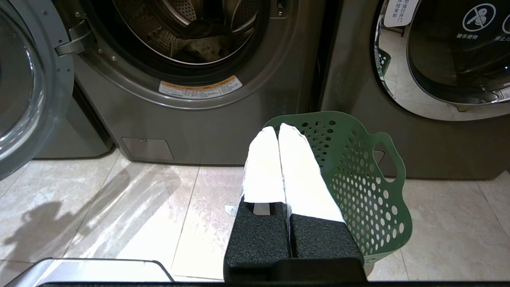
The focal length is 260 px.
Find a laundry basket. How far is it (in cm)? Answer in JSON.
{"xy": [367, 196], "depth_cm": 66.8}
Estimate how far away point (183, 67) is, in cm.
78.3
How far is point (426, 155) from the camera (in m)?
0.837
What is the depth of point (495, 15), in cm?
51.5
